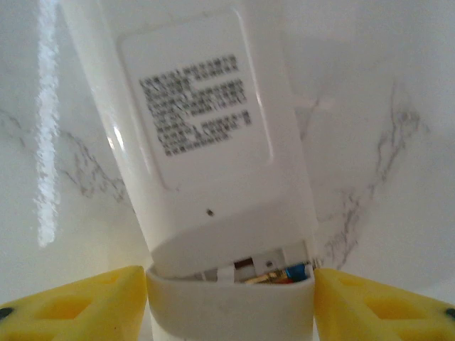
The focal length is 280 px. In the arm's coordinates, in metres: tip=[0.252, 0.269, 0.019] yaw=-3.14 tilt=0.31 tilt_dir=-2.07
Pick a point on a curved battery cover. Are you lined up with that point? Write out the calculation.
Curved battery cover: pixel (231, 309)
Going straight down, the gripper lands at: (229, 280)
Gap right in the picture: about -0.001 m
Gap up in the picture: about -0.003 m
Picture right, in the arm's axes = (cos(yaw), sin(yaw)) = (cos(-3.14), sin(-3.14)) = (-1.000, -0.002)
Picture up, in the arm's axes = (-sin(yaw), cos(yaw)) = (0.002, -1.000)
Move = gap right * picture right + gap up * picture up = -0.001 * (-1.000, -0.002) + (-0.003) * (0.002, -1.000) = (0.001, 0.003) m
Target = tip + move = (0.252, 0.269) + (0.001, 0.003) = (0.253, 0.272) m
Distance to move = sqrt(0.001^2 + 0.003^2) = 0.003 m
Lined up (within 0.02 m)? 0.003 < 0.02, so yes
